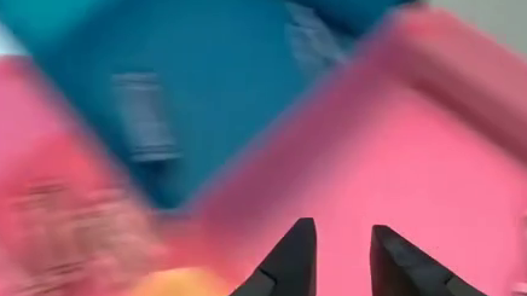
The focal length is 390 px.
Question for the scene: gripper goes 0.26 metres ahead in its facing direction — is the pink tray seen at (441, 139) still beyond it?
No
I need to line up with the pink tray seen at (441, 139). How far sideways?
Right 8.0 centimetres
